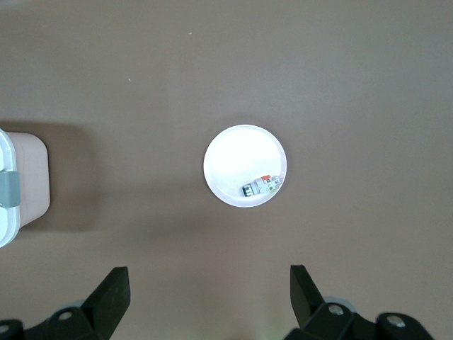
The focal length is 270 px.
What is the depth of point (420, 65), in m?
0.591
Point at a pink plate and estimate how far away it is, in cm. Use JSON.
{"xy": [233, 159], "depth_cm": 62.2}
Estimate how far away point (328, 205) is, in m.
0.635
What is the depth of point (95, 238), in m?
0.654
